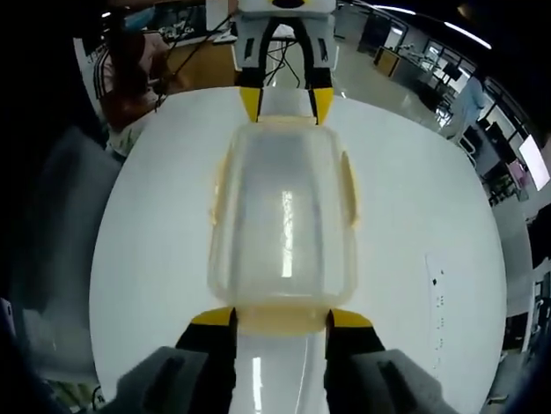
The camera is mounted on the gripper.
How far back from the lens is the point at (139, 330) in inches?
6.1 inches
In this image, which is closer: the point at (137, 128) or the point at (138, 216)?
The point at (138, 216)
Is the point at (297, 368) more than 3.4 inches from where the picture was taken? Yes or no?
Yes
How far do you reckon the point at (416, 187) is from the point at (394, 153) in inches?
3.7 inches
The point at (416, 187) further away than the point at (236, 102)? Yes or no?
No
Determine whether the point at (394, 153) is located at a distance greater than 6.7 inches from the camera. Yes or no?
Yes
